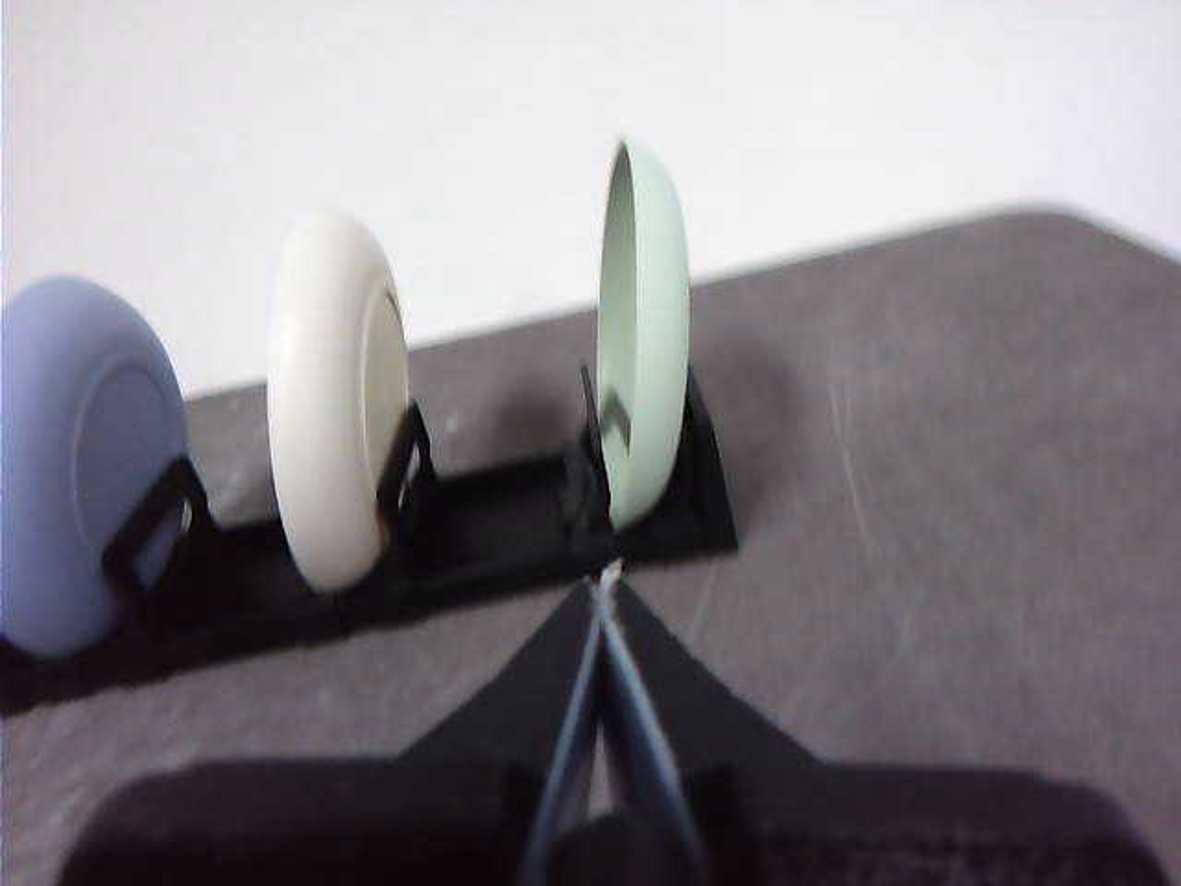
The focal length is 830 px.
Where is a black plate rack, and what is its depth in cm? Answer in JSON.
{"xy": [462, 536], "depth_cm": 48.9}
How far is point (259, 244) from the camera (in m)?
0.76
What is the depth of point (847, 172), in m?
0.75
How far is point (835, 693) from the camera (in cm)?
33.4
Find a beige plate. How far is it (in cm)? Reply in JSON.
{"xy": [334, 423], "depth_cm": 35.3}
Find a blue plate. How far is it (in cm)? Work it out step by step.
Position in the image: (74, 462)
Edges: (94, 285), (94, 643)
Apparent size = 643 - 285 = 358 px
Physical size ≈ 18.1 cm
Depth = focal length * physical size / apparent size = 830 * 18.1 / 358 = 42.0 cm
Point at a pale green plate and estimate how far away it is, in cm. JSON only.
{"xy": [641, 331], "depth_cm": 33.7}
